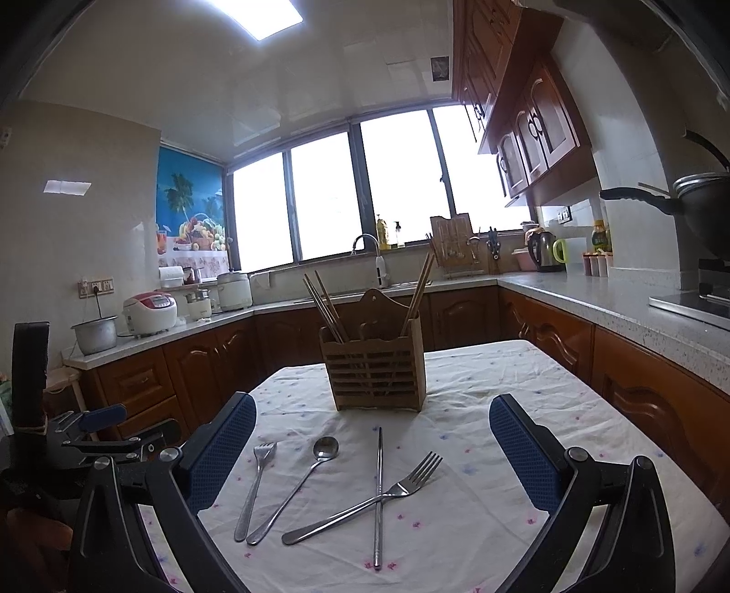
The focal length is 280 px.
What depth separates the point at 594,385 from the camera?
416 millimetres

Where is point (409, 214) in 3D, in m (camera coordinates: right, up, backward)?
(0.298, 0.759, -2.060)

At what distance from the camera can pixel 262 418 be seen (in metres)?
0.43

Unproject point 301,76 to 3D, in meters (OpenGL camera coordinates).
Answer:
(-0.459, 1.565, -1.322)

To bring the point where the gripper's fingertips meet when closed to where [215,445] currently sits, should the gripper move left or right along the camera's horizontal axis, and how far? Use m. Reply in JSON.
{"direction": "left", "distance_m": 0.052}

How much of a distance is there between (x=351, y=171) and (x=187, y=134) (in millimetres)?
1443

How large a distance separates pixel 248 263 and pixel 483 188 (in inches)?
84.14

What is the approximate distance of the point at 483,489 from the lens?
213 mm

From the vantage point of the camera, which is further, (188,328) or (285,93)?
(285,93)

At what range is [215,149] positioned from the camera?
76.57 inches

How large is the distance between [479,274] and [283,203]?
1.74m

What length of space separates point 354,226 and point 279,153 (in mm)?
1052

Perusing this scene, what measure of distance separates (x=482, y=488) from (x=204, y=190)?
2.72 meters

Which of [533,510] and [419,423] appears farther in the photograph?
[419,423]

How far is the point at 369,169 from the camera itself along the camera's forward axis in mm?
2072

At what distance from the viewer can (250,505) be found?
22.5 centimetres

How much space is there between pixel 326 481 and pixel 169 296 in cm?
142.3

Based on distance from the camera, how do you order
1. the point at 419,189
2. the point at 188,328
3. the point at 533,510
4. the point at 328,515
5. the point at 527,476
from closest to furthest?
the point at 527,476, the point at 533,510, the point at 328,515, the point at 188,328, the point at 419,189

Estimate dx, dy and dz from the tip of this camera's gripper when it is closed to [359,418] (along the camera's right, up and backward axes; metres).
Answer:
(-0.018, -0.122, -0.273)

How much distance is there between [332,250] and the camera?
2.25 meters

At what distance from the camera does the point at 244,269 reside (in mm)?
2454

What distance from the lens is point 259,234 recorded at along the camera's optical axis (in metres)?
2.37

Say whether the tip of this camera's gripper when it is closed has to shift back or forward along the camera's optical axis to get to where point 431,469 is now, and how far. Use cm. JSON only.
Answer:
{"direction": "forward", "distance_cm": 11.9}

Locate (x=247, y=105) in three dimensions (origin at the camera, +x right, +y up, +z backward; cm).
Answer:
(-89.7, 151.5, -148.2)

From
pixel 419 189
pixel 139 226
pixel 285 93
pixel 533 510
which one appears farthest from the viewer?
pixel 419 189

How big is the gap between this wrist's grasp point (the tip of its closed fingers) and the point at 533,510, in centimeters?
19.5
